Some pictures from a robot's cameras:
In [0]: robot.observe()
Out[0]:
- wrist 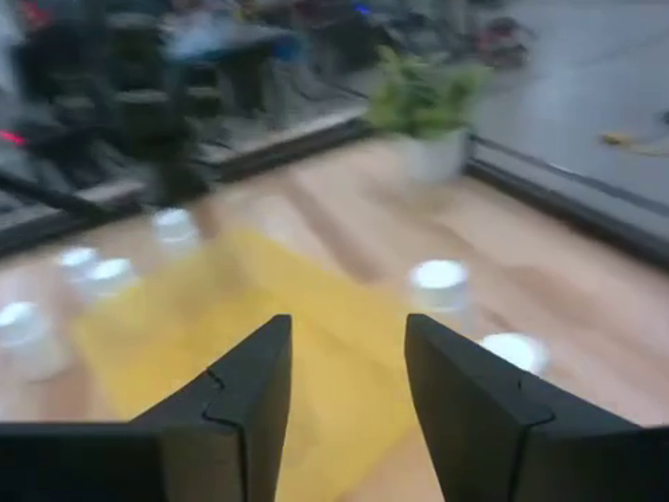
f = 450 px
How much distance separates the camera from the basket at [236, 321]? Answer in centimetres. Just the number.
43.5
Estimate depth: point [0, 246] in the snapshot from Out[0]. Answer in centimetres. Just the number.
65.8
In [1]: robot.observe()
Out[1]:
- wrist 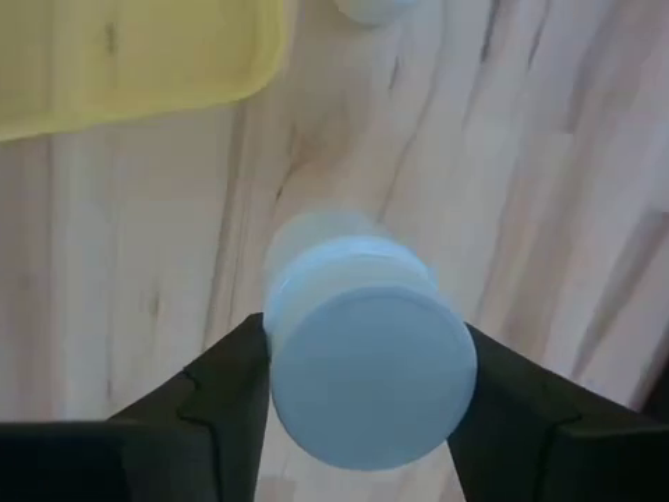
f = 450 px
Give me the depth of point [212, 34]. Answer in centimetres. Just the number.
18.0
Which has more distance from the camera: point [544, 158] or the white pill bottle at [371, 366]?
point [544, 158]
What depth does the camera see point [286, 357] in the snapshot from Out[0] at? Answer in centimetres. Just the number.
8.7
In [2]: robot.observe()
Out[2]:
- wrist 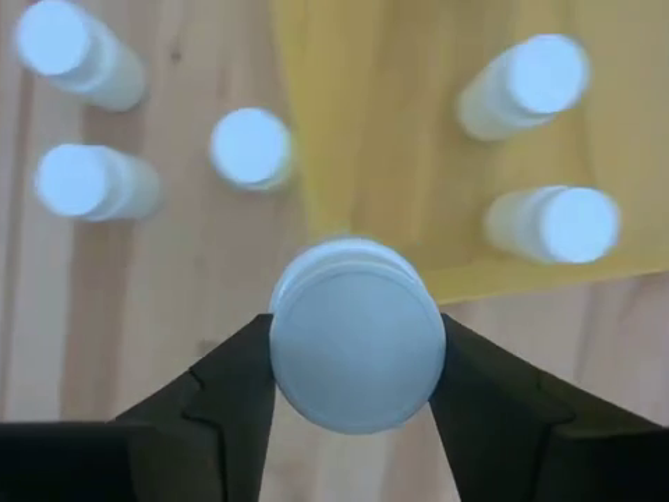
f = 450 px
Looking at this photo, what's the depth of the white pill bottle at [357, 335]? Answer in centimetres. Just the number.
9.0
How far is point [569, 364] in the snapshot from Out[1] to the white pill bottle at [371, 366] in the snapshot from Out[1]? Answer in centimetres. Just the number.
21.0
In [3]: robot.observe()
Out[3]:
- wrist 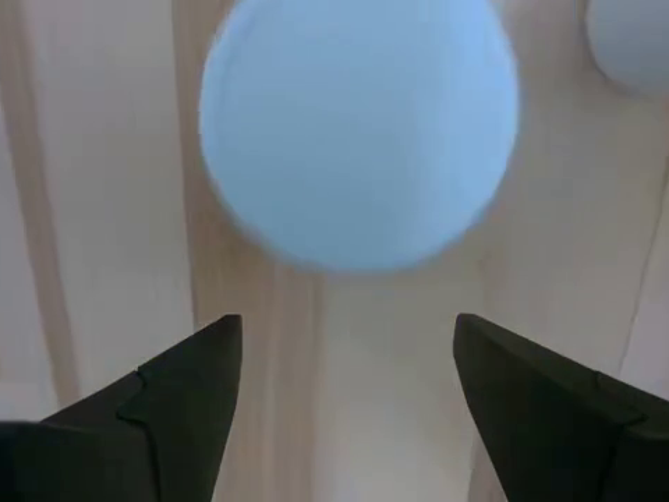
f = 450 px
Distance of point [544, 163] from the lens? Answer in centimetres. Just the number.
12.6
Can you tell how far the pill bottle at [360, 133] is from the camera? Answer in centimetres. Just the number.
4.9
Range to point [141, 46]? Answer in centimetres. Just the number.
10.7
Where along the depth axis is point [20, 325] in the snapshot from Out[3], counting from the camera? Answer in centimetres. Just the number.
12.4
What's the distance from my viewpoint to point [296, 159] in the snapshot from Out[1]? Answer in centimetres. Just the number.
19.9
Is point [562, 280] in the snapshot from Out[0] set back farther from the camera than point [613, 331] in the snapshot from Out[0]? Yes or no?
Yes
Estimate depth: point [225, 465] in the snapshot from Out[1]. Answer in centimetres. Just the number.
6.5
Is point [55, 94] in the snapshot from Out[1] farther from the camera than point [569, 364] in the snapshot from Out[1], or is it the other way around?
point [569, 364] in the snapshot from Out[1]
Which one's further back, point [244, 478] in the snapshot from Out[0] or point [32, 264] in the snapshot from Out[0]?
point [32, 264] in the snapshot from Out[0]
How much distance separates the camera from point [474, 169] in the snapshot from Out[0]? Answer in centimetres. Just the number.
60.8
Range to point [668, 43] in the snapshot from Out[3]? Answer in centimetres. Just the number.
9.7
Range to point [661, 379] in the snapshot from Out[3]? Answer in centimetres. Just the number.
15.0
